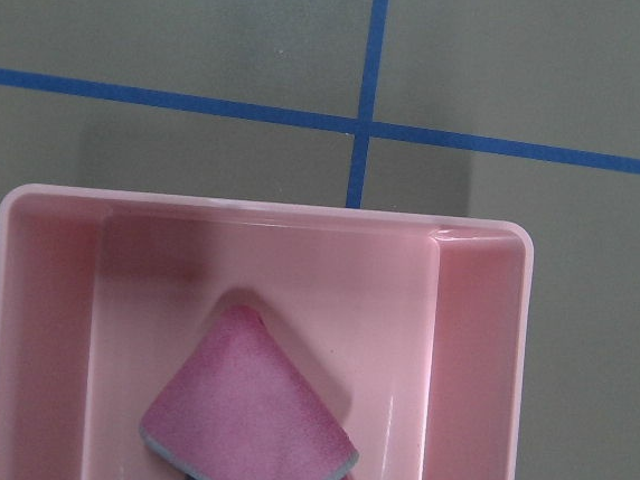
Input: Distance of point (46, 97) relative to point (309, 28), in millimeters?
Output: 173 millimeters
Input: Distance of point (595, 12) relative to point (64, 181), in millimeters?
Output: 371 millimeters
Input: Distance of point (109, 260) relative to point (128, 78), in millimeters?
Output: 116 millimeters
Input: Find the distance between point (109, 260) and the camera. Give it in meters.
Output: 0.326 meters
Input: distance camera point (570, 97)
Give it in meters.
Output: 0.353 meters
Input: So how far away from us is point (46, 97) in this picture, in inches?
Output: 12.7 inches
